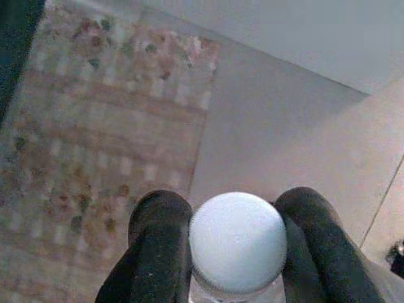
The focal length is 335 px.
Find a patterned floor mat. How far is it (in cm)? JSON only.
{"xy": [95, 152], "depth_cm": 69.5}
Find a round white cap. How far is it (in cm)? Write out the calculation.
Pixel: (238, 241)
Endpoints: (237, 192), (237, 292)
Apparent size = 292 - 192 = 100 px
Physical size: about 2.6 cm
Depth = focal length * physical size / apparent size = 335 * 2.6 / 100 = 8.7 cm
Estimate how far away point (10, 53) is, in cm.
65.3
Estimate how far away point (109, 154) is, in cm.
69.3
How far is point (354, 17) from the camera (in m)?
0.421
